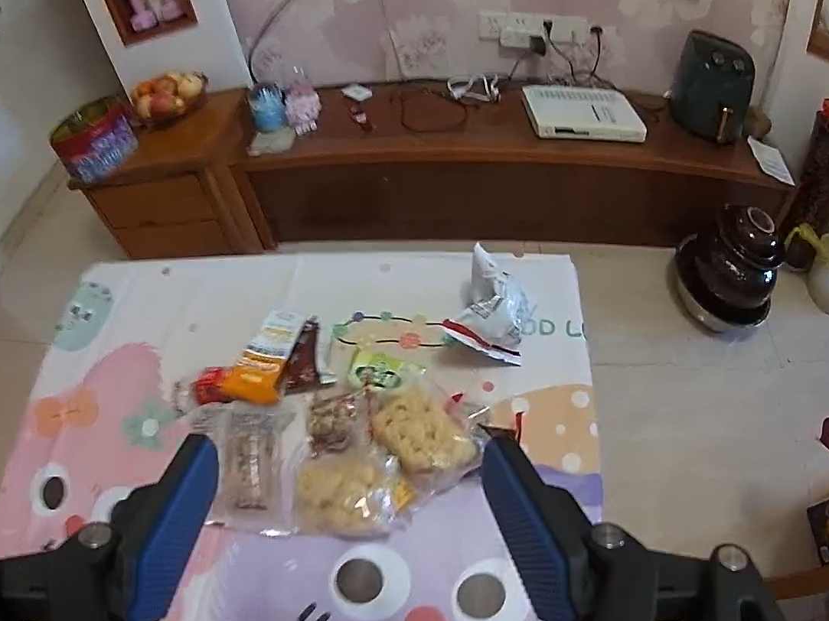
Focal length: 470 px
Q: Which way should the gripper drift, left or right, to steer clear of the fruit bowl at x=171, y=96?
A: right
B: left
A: A: right
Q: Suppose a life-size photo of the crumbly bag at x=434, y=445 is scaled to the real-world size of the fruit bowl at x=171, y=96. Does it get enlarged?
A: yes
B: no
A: A: yes
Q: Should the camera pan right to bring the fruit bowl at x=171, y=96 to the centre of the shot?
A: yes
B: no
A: B: no
